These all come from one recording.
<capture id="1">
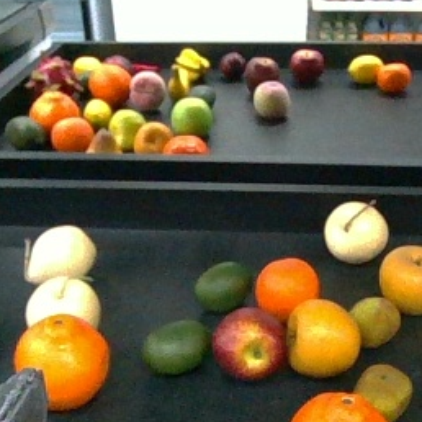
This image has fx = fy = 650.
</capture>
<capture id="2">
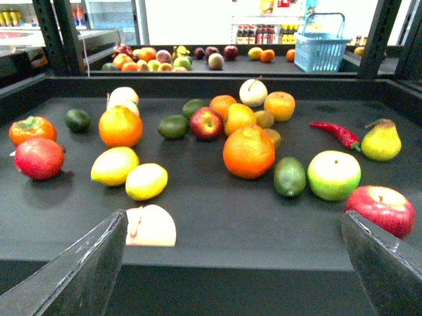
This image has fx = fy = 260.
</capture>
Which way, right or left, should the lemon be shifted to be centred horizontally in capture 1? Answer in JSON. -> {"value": "left"}
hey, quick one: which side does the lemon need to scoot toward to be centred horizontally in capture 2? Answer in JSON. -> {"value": "right"}
